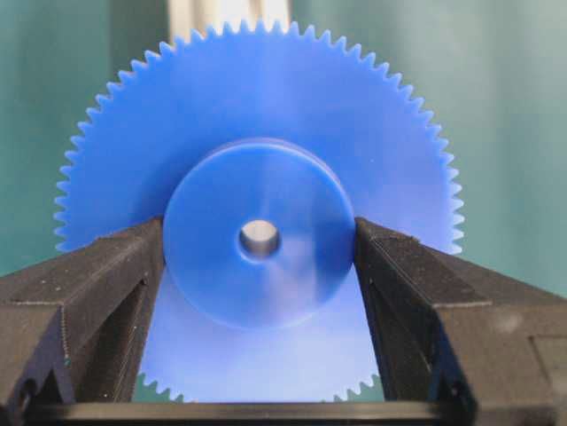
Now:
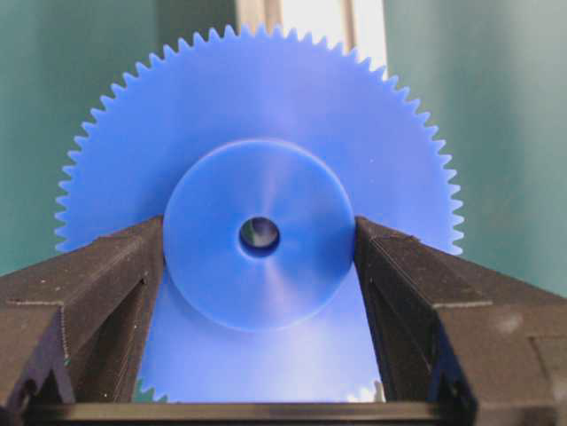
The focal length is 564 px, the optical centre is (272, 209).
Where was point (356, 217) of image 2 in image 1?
moved
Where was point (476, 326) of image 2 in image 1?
on the gripper
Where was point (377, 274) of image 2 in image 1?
on the gripper
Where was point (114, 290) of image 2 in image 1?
on the gripper
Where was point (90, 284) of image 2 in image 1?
on the gripper
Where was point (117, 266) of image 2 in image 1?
on the gripper
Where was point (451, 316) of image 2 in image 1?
on the gripper
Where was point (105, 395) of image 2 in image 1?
on the gripper
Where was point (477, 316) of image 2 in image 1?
on the gripper
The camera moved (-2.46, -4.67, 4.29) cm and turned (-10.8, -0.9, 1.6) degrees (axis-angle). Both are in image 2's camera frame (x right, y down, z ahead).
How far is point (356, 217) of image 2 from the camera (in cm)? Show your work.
Same point in image 1: it moved, so can't triangulate
Estimated depth ≈ 15.8 cm
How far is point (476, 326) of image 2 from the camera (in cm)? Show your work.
Same point in image 1: it moves with the camera, so can't triangulate
Estimated depth ≈ 9.2 cm
